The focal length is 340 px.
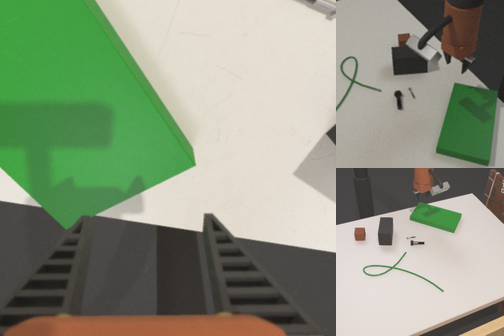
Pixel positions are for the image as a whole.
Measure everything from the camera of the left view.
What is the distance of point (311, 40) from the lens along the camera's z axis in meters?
0.212

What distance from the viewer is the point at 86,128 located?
0.213m

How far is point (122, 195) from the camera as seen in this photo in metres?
0.245

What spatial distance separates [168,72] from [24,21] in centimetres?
8.9

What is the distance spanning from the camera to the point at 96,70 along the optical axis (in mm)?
192

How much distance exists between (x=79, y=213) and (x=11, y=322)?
0.165m

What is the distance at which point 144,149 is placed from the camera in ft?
0.732

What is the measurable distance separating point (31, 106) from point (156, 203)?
0.126m

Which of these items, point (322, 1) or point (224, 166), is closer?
point (322, 1)

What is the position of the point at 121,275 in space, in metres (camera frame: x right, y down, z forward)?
(-0.177, 0.405, 1.292)

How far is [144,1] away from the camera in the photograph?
195 mm

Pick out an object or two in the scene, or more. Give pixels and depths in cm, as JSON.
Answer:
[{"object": "bolt", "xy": [322, 3], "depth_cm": 19.4}, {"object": "box", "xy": [46, 96], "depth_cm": 19.9}]

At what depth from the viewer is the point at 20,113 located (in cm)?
20.5

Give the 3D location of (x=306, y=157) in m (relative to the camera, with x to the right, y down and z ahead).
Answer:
(0.102, -0.008, 0.261)

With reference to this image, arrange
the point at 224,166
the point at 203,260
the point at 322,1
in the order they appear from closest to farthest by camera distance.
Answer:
the point at 322,1 → the point at 224,166 → the point at 203,260

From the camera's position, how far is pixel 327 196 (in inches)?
11.14

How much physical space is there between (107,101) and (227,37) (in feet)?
0.267

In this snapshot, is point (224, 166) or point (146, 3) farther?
point (224, 166)
